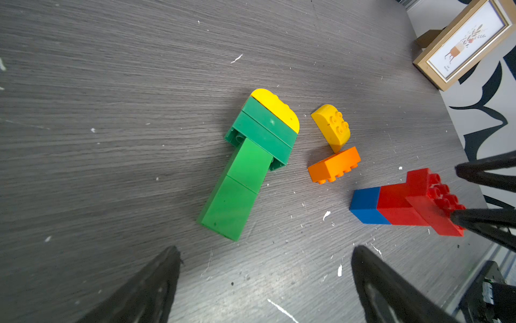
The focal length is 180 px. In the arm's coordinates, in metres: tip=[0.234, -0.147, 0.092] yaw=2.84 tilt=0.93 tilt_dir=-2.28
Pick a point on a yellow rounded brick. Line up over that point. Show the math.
Yellow rounded brick: at (330, 122)
Spot straight below the gripper: (222, 245)
Error right in the picture: about 0.130 m
Error up in the picture: about 0.136 m
Picture right, in the arm's axes = (cos(yaw), sin(yaw)) = (cos(2.84), sin(2.84)) = (-0.955, 0.297)
Picture up, in the arm's axes = (-sin(yaw), cos(yaw)) = (-0.297, -0.955)
Move = error right * picture right + error up * picture up = 0.130 * (-0.955, 0.297) + 0.136 * (-0.297, -0.955) = (-0.165, -0.091) m
Target = tip + move = (0.234, -0.147) + (-0.165, -0.091) = (0.069, -0.238) m
Distance to move = sqrt((-0.165)^2 + (-0.091)^2) = 0.188 m
Lined up already (within 0.02 m)? 0.188 >= 0.02, so no
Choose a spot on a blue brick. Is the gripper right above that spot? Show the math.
Blue brick: at (364, 202)
Spot straight below the gripper: (222, 245)
Error right in the picture: about 0.176 m
Error up in the picture: about 0.041 m
Picture right, in the arm's axes = (cos(yaw), sin(yaw)) = (cos(2.84), sin(2.84)) = (-0.955, 0.297)
Picture up, in the arm's axes = (-sin(yaw), cos(yaw)) = (-0.297, -0.955)
Move = error right * picture right + error up * picture up = 0.176 * (-0.955, 0.297) + 0.041 * (-0.297, -0.955) = (-0.180, 0.013) m
Target = tip + move = (0.234, -0.147) + (-0.180, 0.013) = (0.054, -0.134) m
Distance to move = sqrt((-0.180)^2 + 0.013^2) = 0.180 m
Lined up (within 0.02 m)? 0.180 >= 0.02, so no
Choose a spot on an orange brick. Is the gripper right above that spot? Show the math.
Orange brick: at (330, 168)
Spot straight below the gripper: (222, 245)
Error right in the picture: about 0.108 m
Error up in the picture: about 0.071 m
Picture right, in the arm's axes = (cos(yaw), sin(yaw)) = (cos(2.84), sin(2.84)) = (-0.955, 0.297)
Picture up, in the arm's axes = (-sin(yaw), cos(yaw)) = (-0.297, -0.955)
Move = error right * picture right + error up * picture up = 0.108 * (-0.955, 0.297) + 0.071 * (-0.297, -0.955) = (-0.124, -0.036) m
Target = tip + move = (0.234, -0.147) + (-0.124, -0.036) = (0.110, -0.183) m
Distance to move = sqrt((-0.124)^2 + (-0.036)^2) = 0.129 m
Lined up (within 0.02 m)? 0.129 >= 0.02, so no
